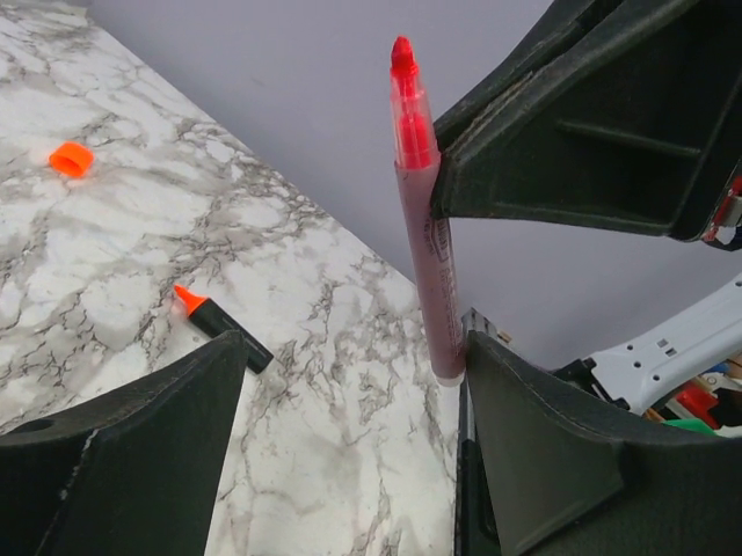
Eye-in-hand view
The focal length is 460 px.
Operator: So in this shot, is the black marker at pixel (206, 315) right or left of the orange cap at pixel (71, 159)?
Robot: Right
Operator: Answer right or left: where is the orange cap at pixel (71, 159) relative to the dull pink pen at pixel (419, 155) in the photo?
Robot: Left
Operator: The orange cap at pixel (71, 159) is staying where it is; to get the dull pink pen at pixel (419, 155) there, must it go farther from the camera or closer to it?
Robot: Farther
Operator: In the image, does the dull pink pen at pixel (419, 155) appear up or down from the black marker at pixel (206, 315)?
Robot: Up
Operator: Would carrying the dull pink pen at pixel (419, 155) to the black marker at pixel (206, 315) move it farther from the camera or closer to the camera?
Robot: Farther
